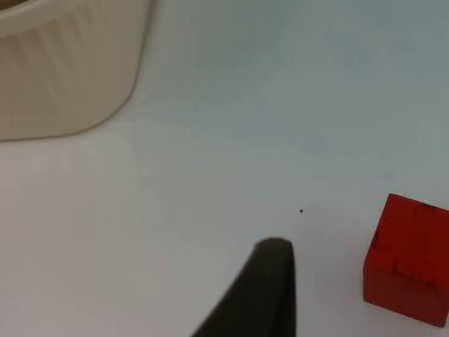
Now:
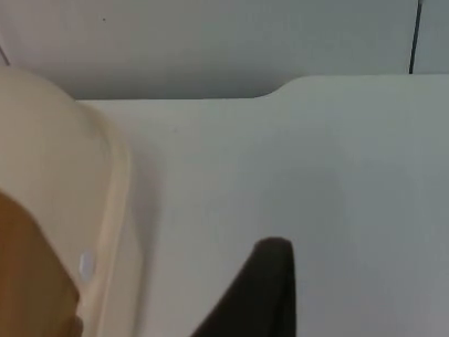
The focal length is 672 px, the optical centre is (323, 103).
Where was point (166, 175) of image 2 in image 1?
out of view
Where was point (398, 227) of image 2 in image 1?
out of view
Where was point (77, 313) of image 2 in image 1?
out of view
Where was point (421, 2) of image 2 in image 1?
out of view
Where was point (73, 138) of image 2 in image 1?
out of view
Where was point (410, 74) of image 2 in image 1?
out of view
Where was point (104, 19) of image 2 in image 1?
out of view
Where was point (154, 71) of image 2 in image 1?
out of view
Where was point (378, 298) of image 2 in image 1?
out of view
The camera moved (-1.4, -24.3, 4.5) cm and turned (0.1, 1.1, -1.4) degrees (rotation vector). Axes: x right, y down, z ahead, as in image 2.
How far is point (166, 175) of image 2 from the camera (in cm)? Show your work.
Same point in image 1: out of view, so can't triangulate
Estimated depth ~ 61.1 cm
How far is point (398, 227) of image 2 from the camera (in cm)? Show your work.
Same point in image 1: out of view, so can't triangulate
Estimated depth ~ 57.1 cm
